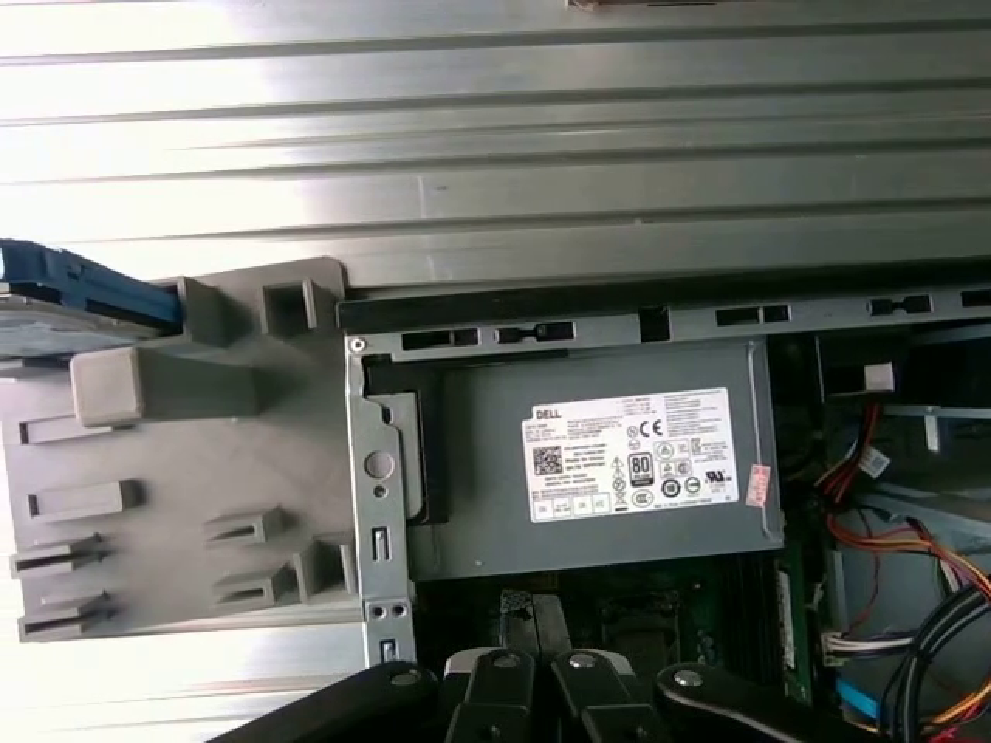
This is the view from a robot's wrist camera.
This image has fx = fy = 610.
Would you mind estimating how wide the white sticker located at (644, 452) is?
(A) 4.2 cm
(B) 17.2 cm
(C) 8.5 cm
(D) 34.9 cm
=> (A)
